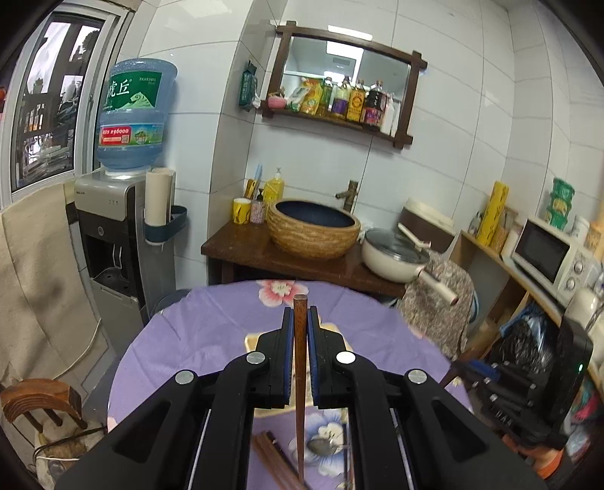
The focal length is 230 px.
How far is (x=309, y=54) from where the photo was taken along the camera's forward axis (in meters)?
0.840

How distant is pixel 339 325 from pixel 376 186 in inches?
31.88

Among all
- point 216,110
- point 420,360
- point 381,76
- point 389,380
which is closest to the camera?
point 389,380

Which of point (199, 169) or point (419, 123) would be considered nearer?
point (199, 169)

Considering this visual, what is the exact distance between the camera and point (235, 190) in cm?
104.9

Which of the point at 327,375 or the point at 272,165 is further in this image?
the point at 272,165

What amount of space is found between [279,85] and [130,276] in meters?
1.050

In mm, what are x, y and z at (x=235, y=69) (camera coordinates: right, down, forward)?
(-236, -663, 609)

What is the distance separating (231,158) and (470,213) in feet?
4.389

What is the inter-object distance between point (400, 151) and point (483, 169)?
1.864ft

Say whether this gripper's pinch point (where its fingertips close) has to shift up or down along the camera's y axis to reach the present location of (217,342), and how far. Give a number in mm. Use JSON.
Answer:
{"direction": "down", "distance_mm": 151}

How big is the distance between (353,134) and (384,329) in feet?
2.964

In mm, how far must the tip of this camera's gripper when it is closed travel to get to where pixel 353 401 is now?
72

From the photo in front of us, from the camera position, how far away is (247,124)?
94.0 cm

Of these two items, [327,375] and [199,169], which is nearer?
[327,375]

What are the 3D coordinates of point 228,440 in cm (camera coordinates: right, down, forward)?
(-1.8, 4.7, 4.1)

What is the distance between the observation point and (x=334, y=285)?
74.5cm

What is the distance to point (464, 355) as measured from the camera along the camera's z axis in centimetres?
18.8

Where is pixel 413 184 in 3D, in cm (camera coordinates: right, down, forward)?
(58.9, -36.9, 108.4)

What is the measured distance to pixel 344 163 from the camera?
1.075 meters

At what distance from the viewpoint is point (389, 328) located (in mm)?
574

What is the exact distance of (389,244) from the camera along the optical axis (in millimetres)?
841

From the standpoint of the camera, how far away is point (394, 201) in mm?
1135

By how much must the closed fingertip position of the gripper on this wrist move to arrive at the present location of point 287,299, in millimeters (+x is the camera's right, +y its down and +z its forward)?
(-38, 91, 493)

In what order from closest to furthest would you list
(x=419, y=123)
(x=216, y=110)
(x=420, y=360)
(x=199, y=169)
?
(x=420, y=360), (x=216, y=110), (x=199, y=169), (x=419, y=123)

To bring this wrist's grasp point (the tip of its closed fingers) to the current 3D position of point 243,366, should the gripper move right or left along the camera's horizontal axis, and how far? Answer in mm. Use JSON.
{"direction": "left", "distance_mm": 20}

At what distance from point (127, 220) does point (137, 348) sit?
1.299ft
